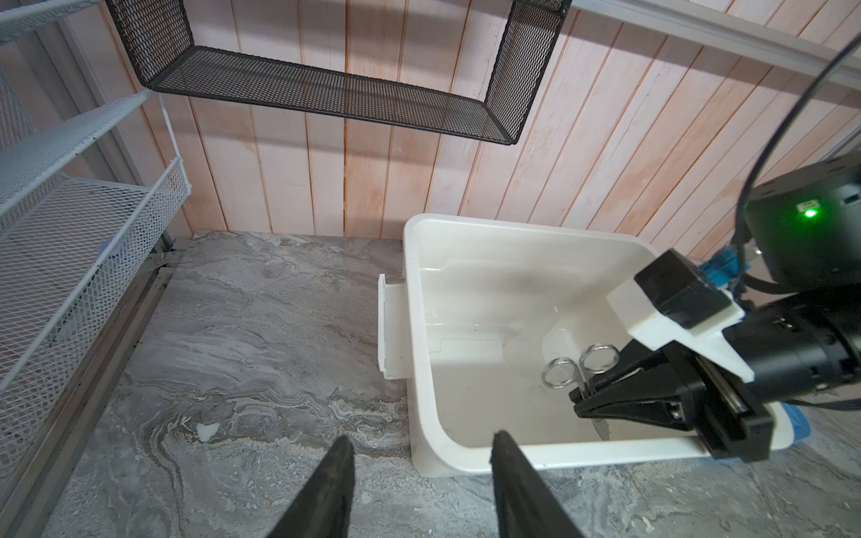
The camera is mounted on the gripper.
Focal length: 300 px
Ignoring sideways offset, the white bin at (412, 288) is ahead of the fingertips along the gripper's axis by 0.18 metres.
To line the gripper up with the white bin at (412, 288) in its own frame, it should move 0.01 metres to the left and 0.05 metres down.
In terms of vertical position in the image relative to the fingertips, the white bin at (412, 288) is further up.
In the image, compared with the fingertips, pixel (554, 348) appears higher.
